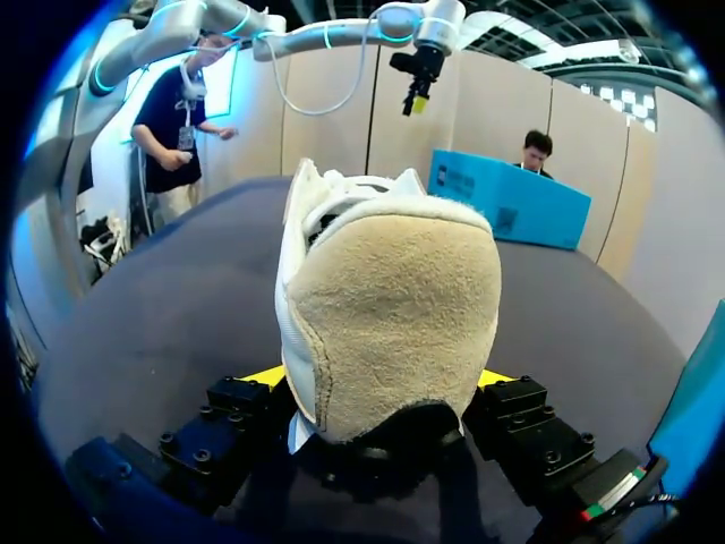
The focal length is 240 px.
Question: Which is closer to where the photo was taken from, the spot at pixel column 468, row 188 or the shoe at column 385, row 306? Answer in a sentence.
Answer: Looking at the spot at pixel column 468, row 188 and the shoe at column 385, row 306, the camera sits closer to the shoe at column 385, row 306.

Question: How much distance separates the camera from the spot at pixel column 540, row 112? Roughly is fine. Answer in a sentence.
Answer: Looking through the camera, the spot at pixel column 540, row 112 is about 124 centimeters away.

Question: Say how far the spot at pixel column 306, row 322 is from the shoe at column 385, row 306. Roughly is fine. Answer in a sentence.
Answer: distance from the spot at pixel column 306, row 322 to the shoe at column 385, row 306 is roughly 2 centimeters

